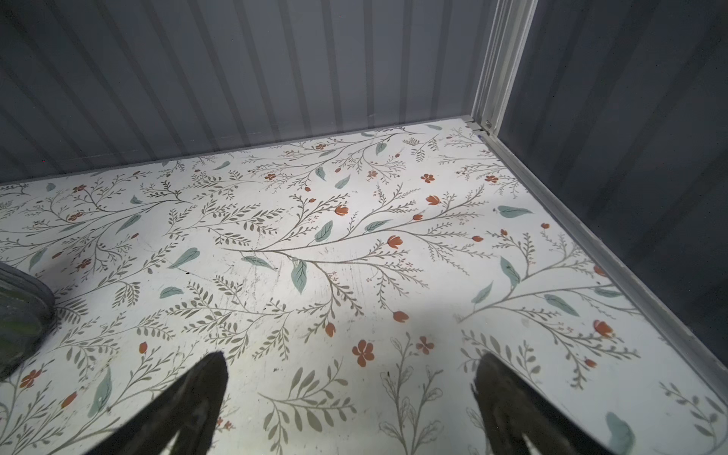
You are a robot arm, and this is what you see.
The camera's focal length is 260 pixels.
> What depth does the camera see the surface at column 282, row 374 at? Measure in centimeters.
around 18.6 centimeters
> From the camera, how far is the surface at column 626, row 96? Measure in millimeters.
around 240 millimeters
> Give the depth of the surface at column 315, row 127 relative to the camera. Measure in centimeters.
around 45.2 centimeters
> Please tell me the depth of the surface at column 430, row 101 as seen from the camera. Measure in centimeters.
around 44.2 centimeters
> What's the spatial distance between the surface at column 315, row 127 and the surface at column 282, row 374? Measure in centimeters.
around 37.2 centimeters
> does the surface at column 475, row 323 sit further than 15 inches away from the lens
no
